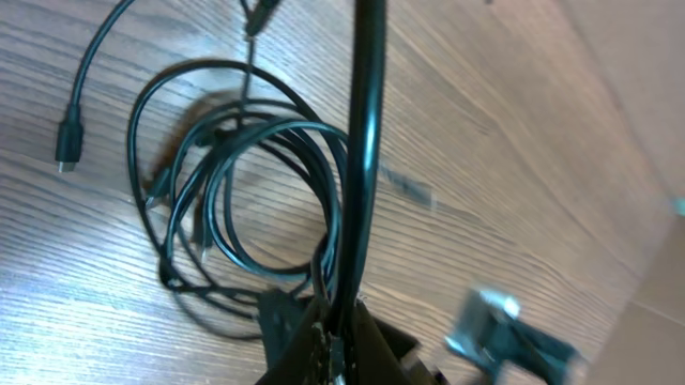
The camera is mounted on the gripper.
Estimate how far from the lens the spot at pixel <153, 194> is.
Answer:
I'd estimate 0.240 m.
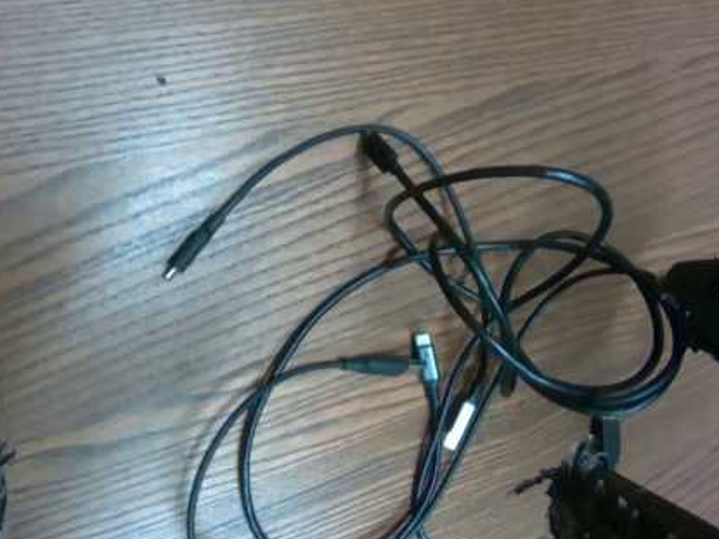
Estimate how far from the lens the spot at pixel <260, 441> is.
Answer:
I'd estimate 0.293 m.
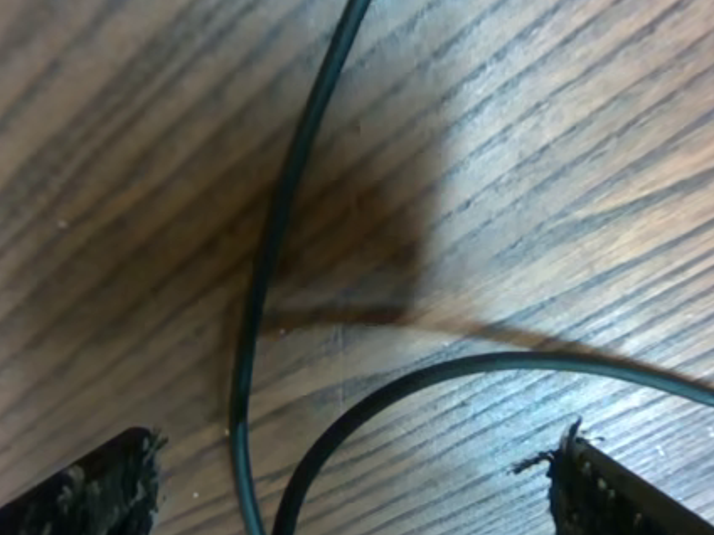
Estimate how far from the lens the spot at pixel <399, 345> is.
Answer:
I'd estimate 0.123 m.
